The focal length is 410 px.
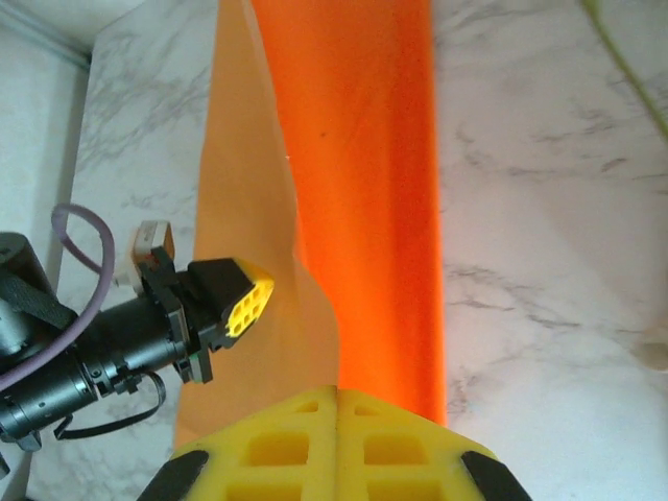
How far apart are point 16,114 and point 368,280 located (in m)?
0.663

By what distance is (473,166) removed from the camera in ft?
1.015

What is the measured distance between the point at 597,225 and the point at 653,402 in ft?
0.351

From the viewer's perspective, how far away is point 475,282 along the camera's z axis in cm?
29.3

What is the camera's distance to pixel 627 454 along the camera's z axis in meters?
0.232

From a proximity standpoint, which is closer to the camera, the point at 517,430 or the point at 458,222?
the point at 517,430

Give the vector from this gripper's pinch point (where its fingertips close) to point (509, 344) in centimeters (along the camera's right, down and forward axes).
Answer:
(11.8, 2.5, 18.2)

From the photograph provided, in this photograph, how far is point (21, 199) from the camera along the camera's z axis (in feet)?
2.093

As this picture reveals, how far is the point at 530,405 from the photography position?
26.2cm

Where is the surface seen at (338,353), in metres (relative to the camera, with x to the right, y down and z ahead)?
(0.004, 0.080, 0.332)

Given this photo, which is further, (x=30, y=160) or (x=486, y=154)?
(x=30, y=160)

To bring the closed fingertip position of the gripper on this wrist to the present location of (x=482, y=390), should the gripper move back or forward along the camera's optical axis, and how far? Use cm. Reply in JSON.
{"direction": "forward", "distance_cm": 18.5}

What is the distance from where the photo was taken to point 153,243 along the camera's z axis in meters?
0.307

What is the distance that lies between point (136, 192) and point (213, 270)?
0.936 feet

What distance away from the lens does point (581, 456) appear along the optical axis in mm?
243

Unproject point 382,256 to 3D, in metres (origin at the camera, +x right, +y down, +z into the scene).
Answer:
(0.039, 0.002, 0.332)

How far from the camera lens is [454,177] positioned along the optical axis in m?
0.315

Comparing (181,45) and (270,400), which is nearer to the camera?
(270,400)

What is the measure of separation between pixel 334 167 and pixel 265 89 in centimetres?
14.1

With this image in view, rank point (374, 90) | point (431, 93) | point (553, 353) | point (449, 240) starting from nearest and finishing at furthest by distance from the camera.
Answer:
point (553, 353)
point (449, 240)
point (431, 93)
point (374, 90)

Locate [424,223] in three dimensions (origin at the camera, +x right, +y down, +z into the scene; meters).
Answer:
(0.070, -0.023, 0.320)

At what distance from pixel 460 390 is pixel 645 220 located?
0.158 meters

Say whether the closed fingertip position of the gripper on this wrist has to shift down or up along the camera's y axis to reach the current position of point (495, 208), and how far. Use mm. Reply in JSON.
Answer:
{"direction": "up", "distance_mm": 69}

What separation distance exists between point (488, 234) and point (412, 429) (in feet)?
0.811

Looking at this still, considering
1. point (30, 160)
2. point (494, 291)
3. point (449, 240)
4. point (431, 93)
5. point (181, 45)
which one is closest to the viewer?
point (494, 291)

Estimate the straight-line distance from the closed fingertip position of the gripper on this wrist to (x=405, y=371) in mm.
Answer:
224

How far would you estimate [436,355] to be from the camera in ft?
0.976
